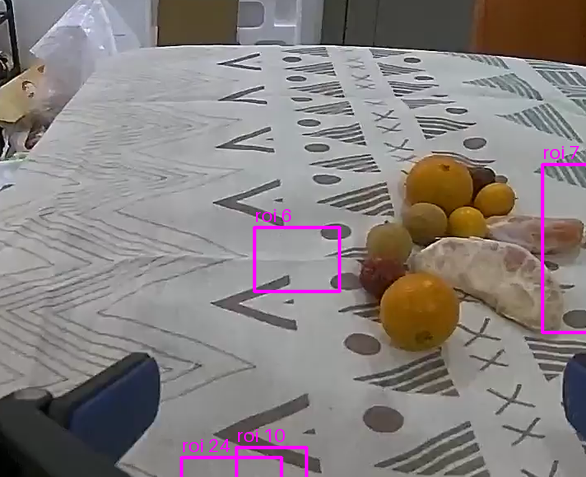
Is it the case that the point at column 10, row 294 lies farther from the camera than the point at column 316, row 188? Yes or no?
No
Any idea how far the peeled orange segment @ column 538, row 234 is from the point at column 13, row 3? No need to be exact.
1.89 m
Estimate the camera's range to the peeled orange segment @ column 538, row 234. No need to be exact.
0.36 m
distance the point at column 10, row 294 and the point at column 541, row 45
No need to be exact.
0.81 m
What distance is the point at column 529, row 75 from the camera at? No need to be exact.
0.61 m
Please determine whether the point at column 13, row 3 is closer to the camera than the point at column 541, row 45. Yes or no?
No
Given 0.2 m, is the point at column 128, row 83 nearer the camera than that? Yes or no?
No
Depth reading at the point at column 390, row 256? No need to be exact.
0.34 m
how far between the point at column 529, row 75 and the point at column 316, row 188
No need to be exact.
0.34 m
